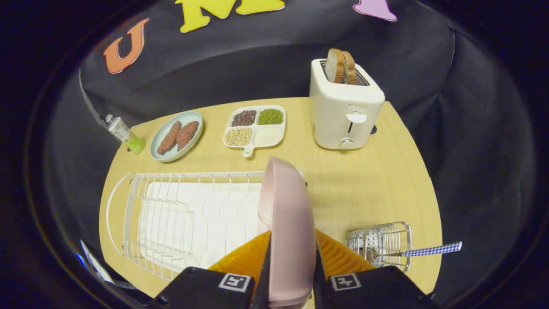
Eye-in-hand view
Estimate how far from the lens the round wooden table at (x=370, y=185) is. In mm, please.
About 309 millimetres.

What's the straight distance from the spot at pixel (x=388, y=121) over to the round wooden table at (x=370, y=185)? In mm, please.
About 277 millimetres.

camera to the spot at pixel (x=285, y=64) distance pls
In mm, please.
About 492 millimetres.

